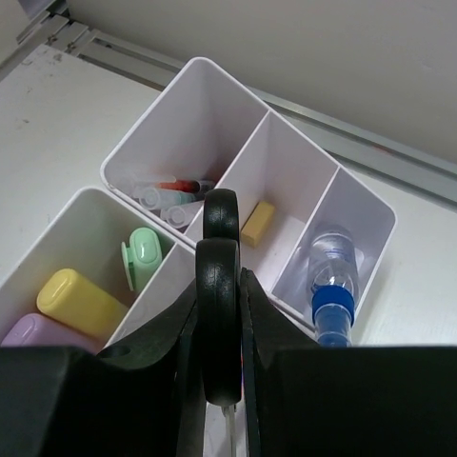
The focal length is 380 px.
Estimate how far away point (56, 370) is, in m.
0.033
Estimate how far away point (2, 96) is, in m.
0.383
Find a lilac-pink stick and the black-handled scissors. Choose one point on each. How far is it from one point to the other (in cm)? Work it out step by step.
Lilac-pink stick: at (35, 335), depth ≈ 16.9 cm
Black-handled scissors: at (220, 216), depth ≈ 10.7 cm
Offset in the image plane ≈ 10.1 cm
Depth offset = 16.9 - 10.7 = 6.2 cm
Distance = √(offset in the image plane² + depth offset²) = √(10.1² + 6.2²) = 11.9 cm
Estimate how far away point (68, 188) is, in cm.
33.5
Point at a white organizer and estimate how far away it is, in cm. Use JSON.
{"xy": [158, 115], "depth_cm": 20.3}
